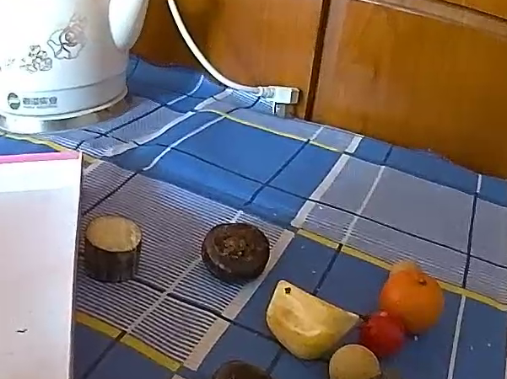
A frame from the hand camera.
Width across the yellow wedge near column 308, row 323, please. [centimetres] 4.6 cm
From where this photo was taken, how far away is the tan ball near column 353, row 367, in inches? 10.2 in
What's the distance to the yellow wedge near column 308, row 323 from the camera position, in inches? 10.7 in
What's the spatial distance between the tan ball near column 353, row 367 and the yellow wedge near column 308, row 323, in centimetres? 3.3 cm
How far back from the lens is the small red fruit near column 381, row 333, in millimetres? 286 mm
